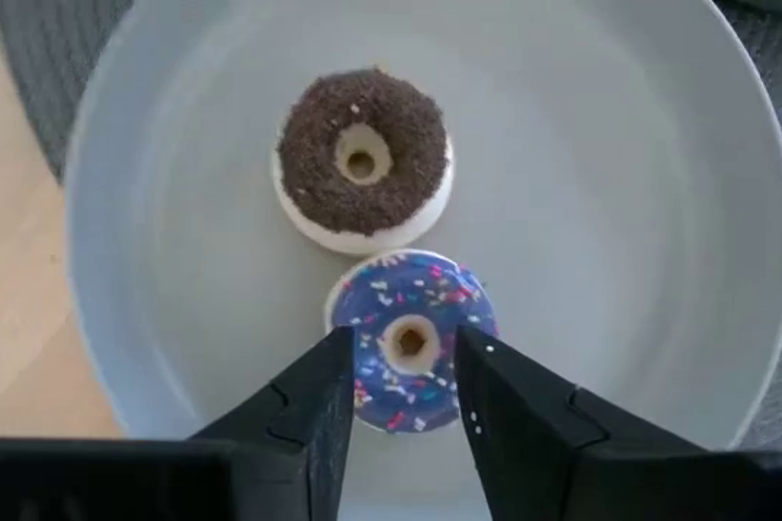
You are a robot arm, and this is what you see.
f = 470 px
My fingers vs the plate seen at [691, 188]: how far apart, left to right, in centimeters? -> 10.0 cm to the right
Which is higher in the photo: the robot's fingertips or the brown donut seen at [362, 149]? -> the brown donut seen at [362, 149]
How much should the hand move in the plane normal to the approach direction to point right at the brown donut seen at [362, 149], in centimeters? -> 0.6 cm to the left and 4.2 cm up
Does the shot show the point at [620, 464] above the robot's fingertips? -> no
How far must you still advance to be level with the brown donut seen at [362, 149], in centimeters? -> 2.8 cm
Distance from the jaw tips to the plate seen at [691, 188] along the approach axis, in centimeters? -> 5.2 cm
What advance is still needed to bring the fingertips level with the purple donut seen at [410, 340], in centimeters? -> 0.8 cm
